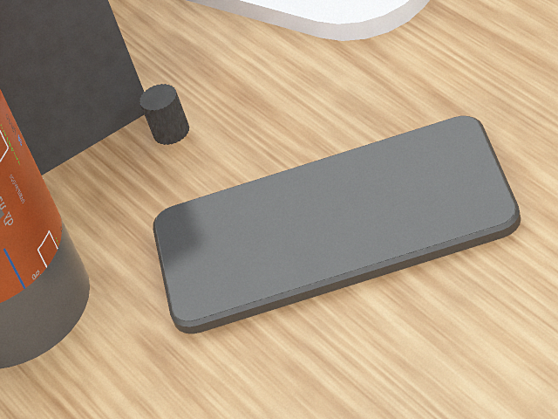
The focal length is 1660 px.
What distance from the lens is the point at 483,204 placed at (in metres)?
0.732

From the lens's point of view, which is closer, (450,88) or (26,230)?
(26,230)

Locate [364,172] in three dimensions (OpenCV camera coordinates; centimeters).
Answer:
(3.9, -1.7, 76.4)

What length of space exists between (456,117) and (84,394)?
215 millimetres

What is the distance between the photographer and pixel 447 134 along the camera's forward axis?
30.24 inches

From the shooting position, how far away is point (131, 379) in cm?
72.2

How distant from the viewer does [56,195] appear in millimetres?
815

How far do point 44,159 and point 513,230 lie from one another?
242mm

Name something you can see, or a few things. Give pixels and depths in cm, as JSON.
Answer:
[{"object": "phone", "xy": [332, 223], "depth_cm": 74.6}]

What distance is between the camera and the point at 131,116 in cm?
83.8

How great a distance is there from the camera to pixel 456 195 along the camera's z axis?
2.428 feet

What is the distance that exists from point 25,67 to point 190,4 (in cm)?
13.7

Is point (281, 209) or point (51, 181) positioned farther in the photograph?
point (51, 181)

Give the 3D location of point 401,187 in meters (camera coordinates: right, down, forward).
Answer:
(0.056, -0.010, 0.752)

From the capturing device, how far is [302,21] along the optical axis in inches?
33.46

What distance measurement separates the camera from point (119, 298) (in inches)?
29.80

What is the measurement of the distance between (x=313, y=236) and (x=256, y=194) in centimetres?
4.2

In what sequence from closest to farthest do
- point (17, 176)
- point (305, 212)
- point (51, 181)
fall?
point (17, 176) < point (305, 212) < point (51, 181)
